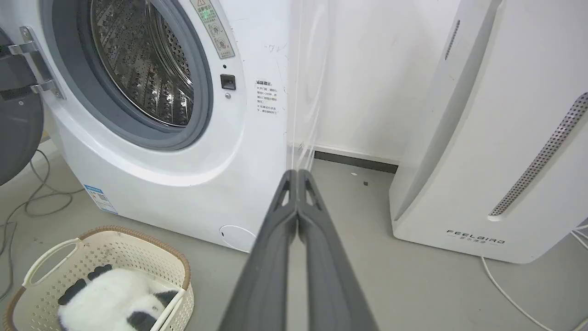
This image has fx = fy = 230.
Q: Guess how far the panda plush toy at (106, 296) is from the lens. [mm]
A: 426 mm
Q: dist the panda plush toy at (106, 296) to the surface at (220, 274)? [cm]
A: 24.2 cm
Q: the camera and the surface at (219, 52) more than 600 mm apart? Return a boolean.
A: False
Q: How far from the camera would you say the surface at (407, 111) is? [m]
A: 0.782 m
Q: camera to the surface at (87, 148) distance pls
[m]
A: 0.517 m
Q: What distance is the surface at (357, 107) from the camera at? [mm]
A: 827 mm
